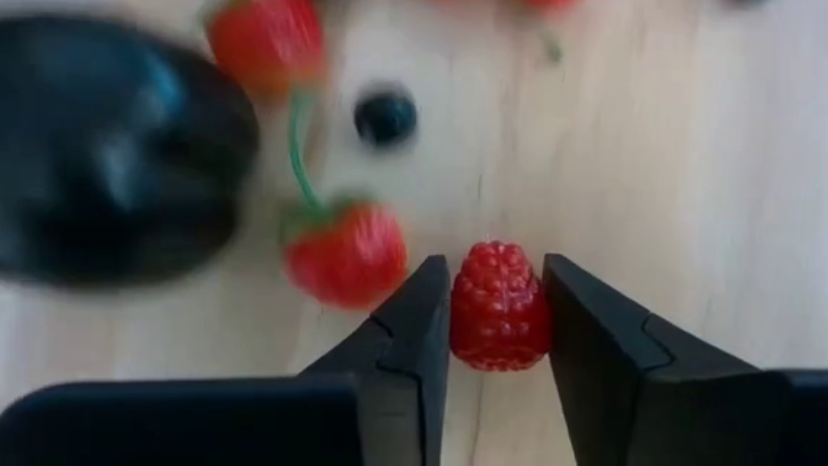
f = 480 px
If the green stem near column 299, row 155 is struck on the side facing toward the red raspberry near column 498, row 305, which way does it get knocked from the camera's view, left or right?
Left
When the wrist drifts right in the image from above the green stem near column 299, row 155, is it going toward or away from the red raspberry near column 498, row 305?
Toward
